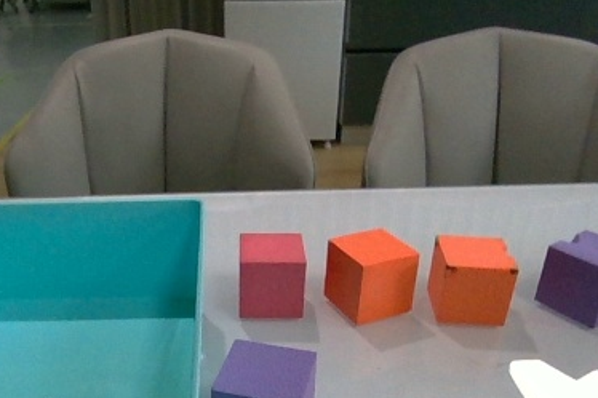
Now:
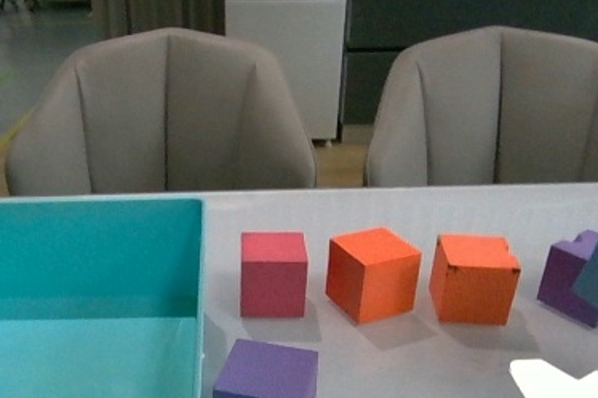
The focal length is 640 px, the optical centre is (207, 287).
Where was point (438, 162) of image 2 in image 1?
[437, 163]
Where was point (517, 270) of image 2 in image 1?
[515, 271]
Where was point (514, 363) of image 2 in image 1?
[513, 364]
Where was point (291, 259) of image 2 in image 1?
[290, 260]
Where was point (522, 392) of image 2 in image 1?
[521, 392]
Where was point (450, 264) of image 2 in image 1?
[448, 265]
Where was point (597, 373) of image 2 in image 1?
[596, 373]
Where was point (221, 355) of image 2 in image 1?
[219, 356]
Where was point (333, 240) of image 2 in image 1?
[331, 241]
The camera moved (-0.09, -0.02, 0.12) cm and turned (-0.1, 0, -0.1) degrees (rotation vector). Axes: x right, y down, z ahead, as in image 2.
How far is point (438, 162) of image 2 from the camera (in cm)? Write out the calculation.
In image 1: (437, 163)
Lens distortion: small
Without the rotation = (437, 163) rotated by (0.1, 0, 0.1) degrees = (437, 162)
Parallax in x = 437 - 438 = -1 px, too small to triangulate
Estimated depth ≈ 103.7 cm
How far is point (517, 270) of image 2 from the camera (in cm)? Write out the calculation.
In image 1: (515, 271)
Lens distortion: small
Without the rotation = (515, 271) rotated by (0.1, 0, 0.1) degrees = (515, 270)
Parallax in x = 515 - 517 = -2 px, too small to triangulate
Estimated depth ≈ 53.1 cm
